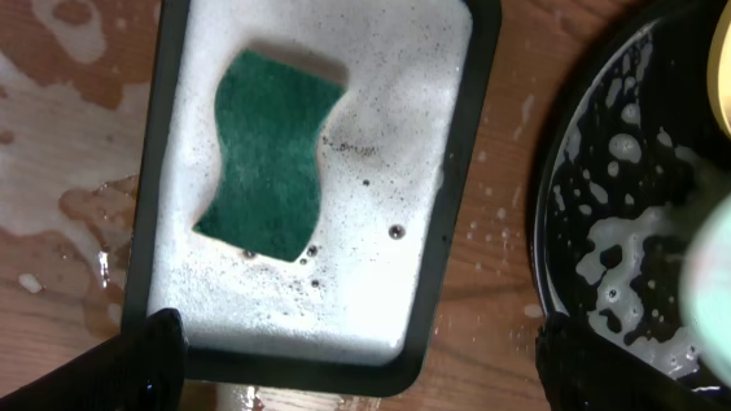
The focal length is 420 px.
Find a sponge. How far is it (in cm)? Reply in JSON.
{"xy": [268, 157], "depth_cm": 26.2}
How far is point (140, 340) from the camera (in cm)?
7.7
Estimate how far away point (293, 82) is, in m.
0.262
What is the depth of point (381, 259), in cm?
29.3
